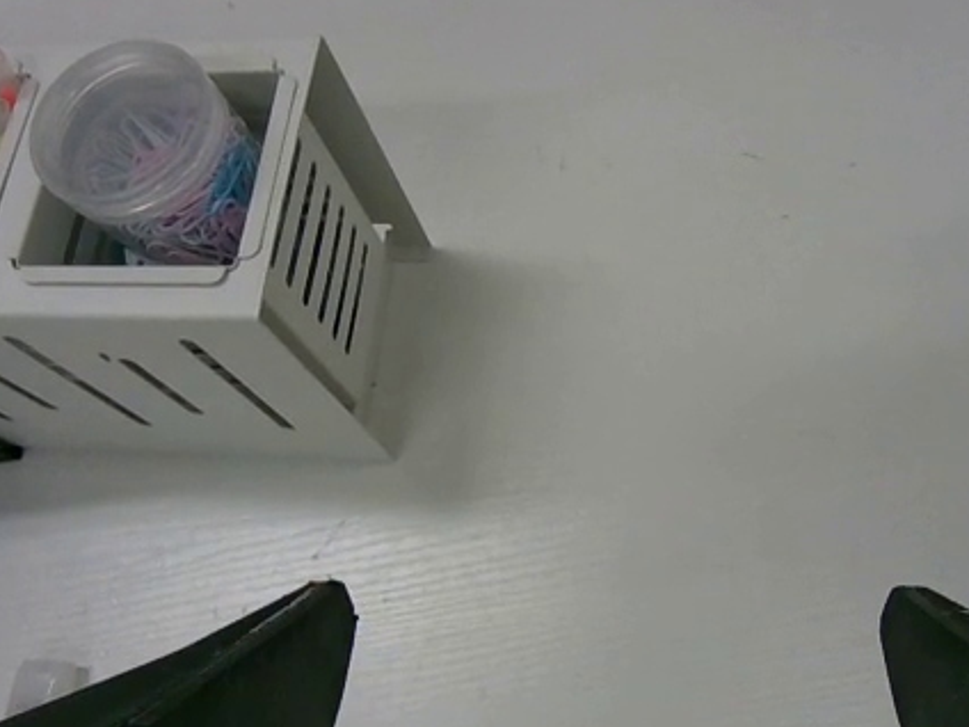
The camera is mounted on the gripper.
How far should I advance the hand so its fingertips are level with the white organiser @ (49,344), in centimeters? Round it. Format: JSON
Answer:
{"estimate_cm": 14}
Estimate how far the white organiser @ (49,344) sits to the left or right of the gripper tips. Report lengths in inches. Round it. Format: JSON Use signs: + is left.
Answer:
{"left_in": 7}
